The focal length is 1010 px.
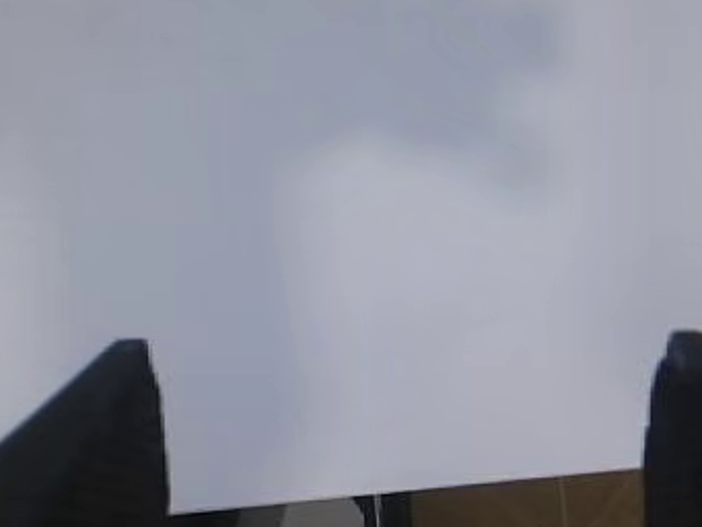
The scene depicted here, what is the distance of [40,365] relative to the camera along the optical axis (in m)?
0.298

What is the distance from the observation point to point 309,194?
286 mm

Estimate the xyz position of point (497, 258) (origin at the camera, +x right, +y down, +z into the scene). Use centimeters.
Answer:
(4.1, -0.1, 28.6)

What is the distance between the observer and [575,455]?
0.294m

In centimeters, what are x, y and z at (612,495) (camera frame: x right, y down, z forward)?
(27.5, 24.1, 108.2)

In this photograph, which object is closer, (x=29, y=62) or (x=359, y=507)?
(x=29, y=62)

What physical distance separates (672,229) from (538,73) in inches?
2.30

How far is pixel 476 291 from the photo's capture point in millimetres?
288

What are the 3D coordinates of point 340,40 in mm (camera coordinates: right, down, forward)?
(-3, -62, 278)

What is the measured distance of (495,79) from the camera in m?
0.278

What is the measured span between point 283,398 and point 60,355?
6.4 cm

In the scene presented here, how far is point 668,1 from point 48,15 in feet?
0.566

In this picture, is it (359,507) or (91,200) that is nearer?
(91,200)

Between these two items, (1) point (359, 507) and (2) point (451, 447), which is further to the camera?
(1) point (359, 507)

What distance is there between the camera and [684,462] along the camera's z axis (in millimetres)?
107

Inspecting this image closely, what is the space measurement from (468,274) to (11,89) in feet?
0.454

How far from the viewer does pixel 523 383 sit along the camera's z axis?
29.2 centimetres

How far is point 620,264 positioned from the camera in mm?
284

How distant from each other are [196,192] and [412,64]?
71mm

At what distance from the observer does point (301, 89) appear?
28.1 centimetres

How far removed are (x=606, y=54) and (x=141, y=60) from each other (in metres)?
0.130
